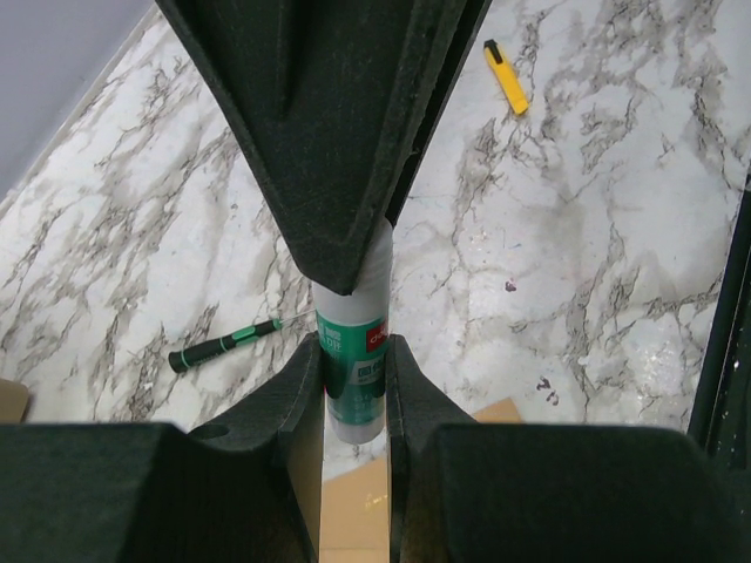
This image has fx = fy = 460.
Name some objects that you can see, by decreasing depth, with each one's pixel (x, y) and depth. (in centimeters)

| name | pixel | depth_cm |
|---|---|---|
| yellow utility knife | [500, 65] | 44.4 |
| brown cardboard piece | [14, 397] | 40.1 |
| green and black screwdriver | [194, 355] | 38.7 |

